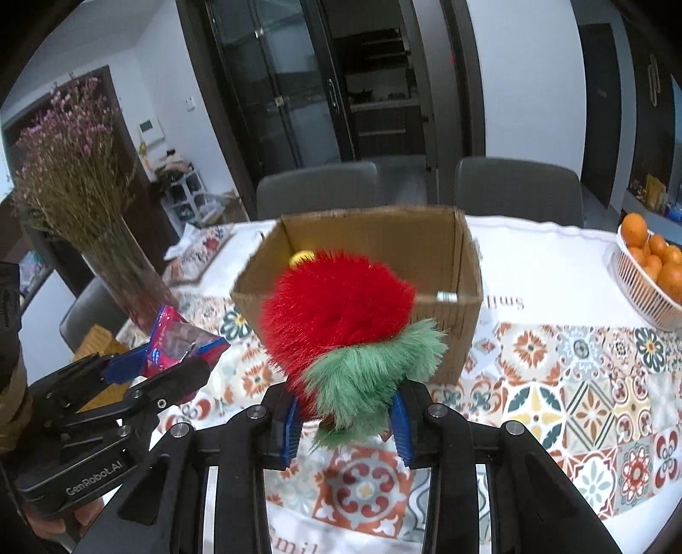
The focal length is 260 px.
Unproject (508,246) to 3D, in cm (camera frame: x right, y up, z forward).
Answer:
(31.8, 9.2, 43.5)

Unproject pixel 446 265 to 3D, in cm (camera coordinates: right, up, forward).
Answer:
(13.6, 3.8, 33.4)

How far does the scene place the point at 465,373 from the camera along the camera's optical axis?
29.0cm

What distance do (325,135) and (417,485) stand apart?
163.0cm

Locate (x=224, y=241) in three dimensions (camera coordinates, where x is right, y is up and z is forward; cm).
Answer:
(-34.5, 14.9, 68.9)

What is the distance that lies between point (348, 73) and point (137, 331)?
369.9 centimetres

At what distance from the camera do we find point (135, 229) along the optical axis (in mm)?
1374

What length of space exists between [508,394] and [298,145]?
1.662 meters

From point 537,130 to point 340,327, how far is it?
1.454 meters

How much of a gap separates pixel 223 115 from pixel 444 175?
1483 millimetres

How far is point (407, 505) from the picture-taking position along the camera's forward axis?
198mm

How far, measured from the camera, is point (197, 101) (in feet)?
3.825

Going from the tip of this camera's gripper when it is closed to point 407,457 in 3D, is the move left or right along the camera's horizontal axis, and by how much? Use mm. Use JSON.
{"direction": "right", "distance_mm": 18}

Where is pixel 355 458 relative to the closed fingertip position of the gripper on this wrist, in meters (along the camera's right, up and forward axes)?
(0.010, -0.145, 0.118)

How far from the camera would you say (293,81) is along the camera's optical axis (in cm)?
111.3

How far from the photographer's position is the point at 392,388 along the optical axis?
0.281 feet

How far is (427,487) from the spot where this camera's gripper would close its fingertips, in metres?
0.199

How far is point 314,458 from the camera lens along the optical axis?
0.837 feet

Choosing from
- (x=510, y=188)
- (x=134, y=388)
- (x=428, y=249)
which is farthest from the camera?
(x=510, y=188)

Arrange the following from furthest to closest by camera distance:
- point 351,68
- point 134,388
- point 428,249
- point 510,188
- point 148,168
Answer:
point 351,68 → point 148,168 → point 510,188 → point 428,249 → point 134,388

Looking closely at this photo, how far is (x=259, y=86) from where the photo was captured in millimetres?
1163

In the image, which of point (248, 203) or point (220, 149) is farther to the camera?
point (248, 203)

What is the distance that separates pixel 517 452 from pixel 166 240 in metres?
2.220

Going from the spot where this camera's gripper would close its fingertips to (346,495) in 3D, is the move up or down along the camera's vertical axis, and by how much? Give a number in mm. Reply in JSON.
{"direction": "down", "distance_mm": 177}

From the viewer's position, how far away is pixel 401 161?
2.925 m

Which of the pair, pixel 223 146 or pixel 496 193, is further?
pixel 223 146

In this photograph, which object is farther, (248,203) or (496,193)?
(248,203)
